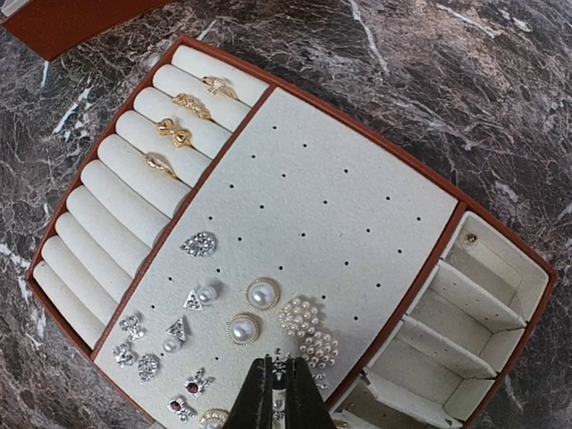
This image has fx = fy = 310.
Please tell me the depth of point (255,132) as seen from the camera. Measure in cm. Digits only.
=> 11.9
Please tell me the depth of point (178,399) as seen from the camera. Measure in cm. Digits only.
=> 10.4
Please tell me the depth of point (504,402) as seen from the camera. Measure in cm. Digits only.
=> 10.7
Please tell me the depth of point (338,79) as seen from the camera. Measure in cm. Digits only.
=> 14.3
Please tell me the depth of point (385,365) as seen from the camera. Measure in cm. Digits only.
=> 11.8
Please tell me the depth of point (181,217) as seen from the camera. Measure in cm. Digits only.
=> 11.7
